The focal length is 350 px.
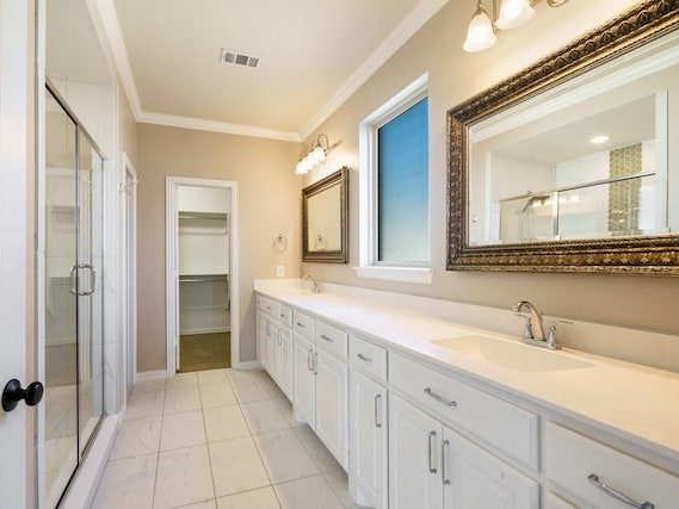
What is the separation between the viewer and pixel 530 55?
149 cm

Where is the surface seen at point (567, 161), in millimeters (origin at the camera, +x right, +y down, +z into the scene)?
(855, -350, 1340)

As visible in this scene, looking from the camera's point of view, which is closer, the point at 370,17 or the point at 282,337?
the point at 370,17

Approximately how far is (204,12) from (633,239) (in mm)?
2405

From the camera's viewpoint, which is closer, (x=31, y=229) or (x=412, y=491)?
(x=31, y=229)

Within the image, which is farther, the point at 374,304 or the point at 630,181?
the point at 374,304

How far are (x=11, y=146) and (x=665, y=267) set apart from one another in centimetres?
179

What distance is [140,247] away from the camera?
3.38 m

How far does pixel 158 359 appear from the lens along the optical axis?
3.47 m

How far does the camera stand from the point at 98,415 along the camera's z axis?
234 cm

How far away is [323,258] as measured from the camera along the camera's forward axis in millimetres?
3354

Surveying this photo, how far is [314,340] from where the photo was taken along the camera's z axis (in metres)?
2.21

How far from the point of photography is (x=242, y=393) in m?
3.10

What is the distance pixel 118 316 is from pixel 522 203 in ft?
8.71

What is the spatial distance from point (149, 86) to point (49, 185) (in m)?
1.60

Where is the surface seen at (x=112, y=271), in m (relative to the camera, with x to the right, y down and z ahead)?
(-1.62, 0.12, 2.41)

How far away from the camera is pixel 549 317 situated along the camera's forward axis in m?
1.40

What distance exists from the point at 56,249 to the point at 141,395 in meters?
1.82

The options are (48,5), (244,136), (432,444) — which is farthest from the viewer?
(244,136)

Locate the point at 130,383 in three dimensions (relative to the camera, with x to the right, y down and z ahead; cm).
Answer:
(-192, 118, 311)

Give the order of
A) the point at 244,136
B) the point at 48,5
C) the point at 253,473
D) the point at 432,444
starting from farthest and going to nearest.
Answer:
1. the point at 244,136
2. the point at 253,473
3. the point at 48,5
4. the point at 432,444

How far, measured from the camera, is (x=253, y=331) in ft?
12.6

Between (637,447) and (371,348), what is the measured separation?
39.0 inches
